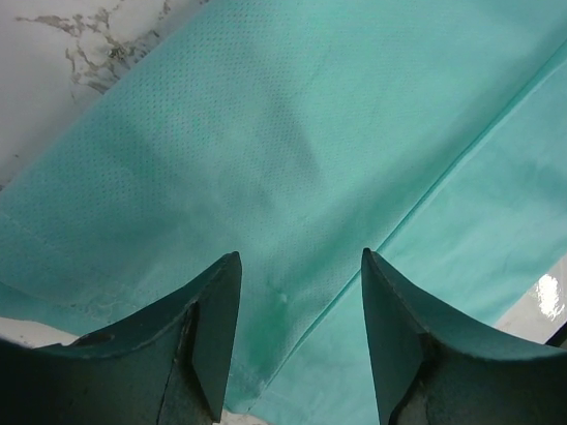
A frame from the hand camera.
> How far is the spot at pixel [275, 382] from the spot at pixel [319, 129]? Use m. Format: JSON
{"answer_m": 0.141}
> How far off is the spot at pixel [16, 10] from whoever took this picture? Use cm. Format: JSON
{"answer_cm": 11.0}
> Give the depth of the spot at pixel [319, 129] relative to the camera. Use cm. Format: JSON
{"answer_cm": 16.9}
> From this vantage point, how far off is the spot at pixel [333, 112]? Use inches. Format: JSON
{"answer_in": 6.6}
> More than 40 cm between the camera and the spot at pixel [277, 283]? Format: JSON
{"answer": false}
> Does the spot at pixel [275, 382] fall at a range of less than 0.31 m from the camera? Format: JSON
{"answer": true}
